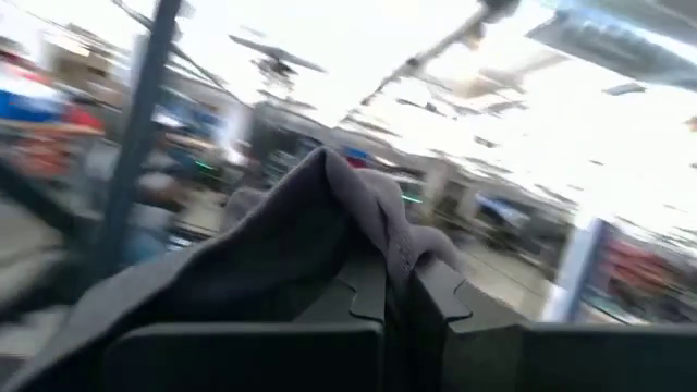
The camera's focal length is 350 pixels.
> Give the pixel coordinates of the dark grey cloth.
x=376, y=233
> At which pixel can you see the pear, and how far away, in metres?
This photo doesn't show any pear.
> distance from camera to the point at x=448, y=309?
In this image, the depth of the point at x=448, y=309 is roughly 0.063 m.
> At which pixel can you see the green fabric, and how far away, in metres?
The camera can't see the green fabric from here.
